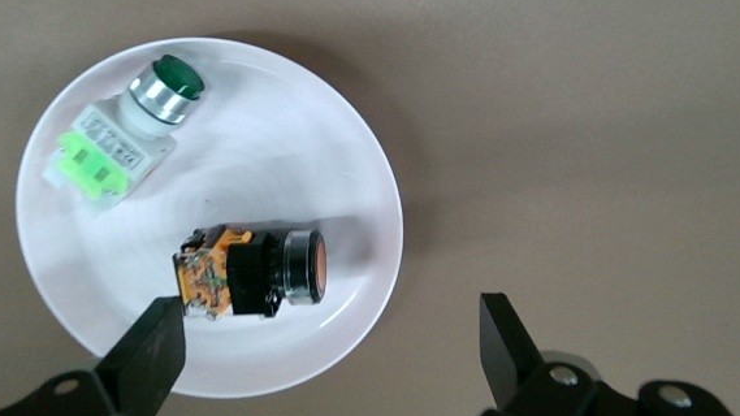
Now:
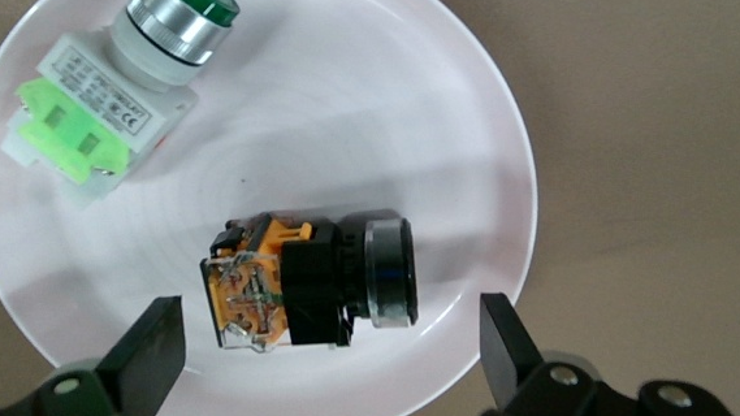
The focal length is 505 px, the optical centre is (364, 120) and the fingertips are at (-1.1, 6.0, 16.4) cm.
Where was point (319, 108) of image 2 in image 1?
[260, 152]
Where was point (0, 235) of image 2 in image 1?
[36, 235]
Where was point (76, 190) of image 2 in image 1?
[90, 204]
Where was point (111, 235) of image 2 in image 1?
[112, 236]
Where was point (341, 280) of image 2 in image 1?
[267, 270]
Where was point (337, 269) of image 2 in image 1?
[264, 263]
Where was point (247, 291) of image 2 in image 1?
[204, 276]
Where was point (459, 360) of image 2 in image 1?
[355, 330]
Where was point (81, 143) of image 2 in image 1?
[96, 174]
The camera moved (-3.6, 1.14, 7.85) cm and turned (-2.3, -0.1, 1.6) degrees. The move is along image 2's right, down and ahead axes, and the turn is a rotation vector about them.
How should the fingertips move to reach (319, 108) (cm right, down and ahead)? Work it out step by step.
In image 1: (260, 152)
Lens distortion: small
Corrected for the turn = (260, 152) rotated by (2.3, 0.1, -1.6) degrees = (262, 135)
Disparity in x = 262 - 319 = -57 px
Pixels from centre = 262 - 364 = -102 px
Depth = (focal length · move right - pixels from centre · move ahead) / disparity = (505 · (-3.6) - (-102) · 7.85) / (-57) = (-1818 - (-800.7)) / (-57) = -1017.3 / (-57) = 17.8 cm
Right of the camera = (x - centre x) · depth / focal length = (319 - 364) · 17.8 / 505 = -1.6 cm
Down from the camera = (y - centre y) · depth / focal length = (108 - 120) · 17.8 / 505 = -0.4 cm
From the fingertips = (right, down, depth) - fingertips = (-1.6, -0.4, 17.8) - (-1.1, 6.0, 16.4) = (-0.5, -6.4, 1.4) cm
Would the fingertips close on that exact spot? no
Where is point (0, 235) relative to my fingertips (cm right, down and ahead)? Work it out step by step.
In image 1: (36, 235)
Lens distortion: small
Corrected for the turn = (36, 235) rotated by (2.3, 0.1, -1.6) degrees = (43, 223)
Disparity in x = 43 - 0 = 43 px
Pixels from centre = 43 - 364 = -321 px
Depth = (focal length · move right - pixels from centre · move ahead) / disparity = (505 · (-3.6) - (-321) · 7.85) / 43 = (-1818 - (-2519.85)) / 43 = 701.85 / 43 = 16.3 cm
Right of the camera ≈ -11.9 cm
Down from the camera ≈ 3.8 cm
From the fingertips = (right, down, depth) - fingertips = (-11.9, 3.8, 16.3) - (-1.1, 6.0, 16.4) = (-10.8, -2.2, -0.1) cm
Would the fingertips close on that exact spot? no
